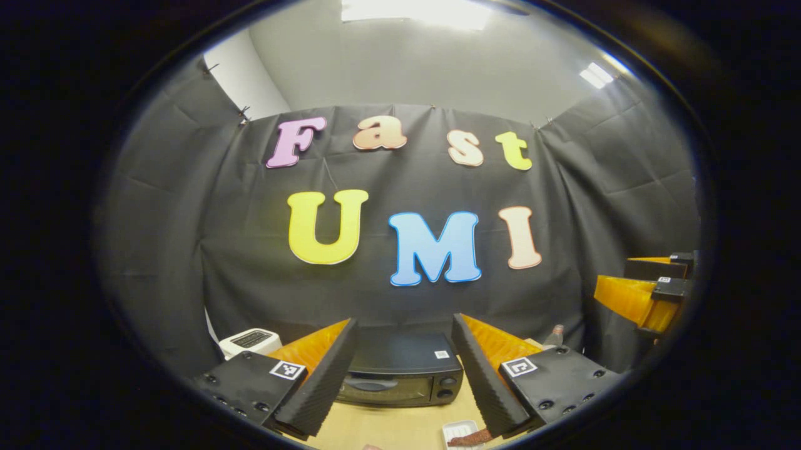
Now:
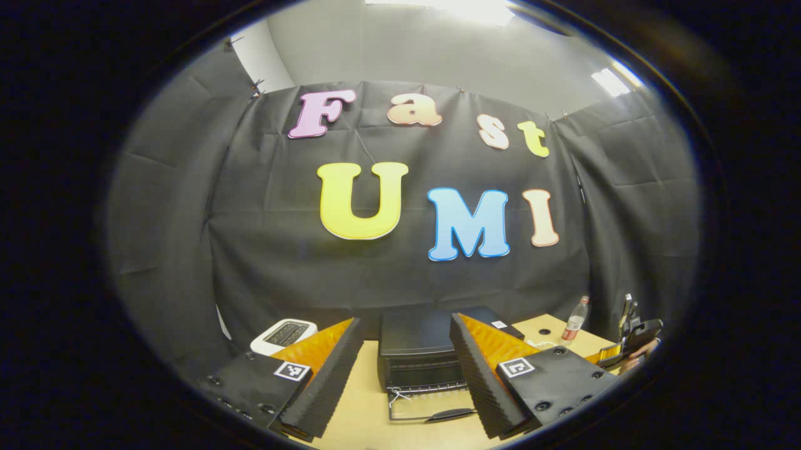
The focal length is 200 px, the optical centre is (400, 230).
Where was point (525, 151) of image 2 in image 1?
[503, 165]
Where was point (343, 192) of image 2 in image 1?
[308, 220]
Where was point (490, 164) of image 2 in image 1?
[461, 183]
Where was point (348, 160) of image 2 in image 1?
[314, 188]
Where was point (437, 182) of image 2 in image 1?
[399, 206]
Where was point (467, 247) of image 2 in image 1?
[432, 273]
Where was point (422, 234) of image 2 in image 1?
[385, 259]
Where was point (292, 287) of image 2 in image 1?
[267, 304]
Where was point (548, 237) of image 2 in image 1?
[528, 258]
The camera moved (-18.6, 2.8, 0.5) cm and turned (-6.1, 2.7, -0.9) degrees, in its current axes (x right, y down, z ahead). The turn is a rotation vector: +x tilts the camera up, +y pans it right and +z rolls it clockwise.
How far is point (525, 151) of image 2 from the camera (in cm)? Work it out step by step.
In image 1: (503, 165)
Lens distortion: too large to triangulate
Depth by eye ~ 83.3 cm
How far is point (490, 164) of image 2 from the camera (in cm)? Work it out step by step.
In image 1: (461, 183)
Lens distortion: too large to triangulate
Depth by eye ~ 80.1 cm
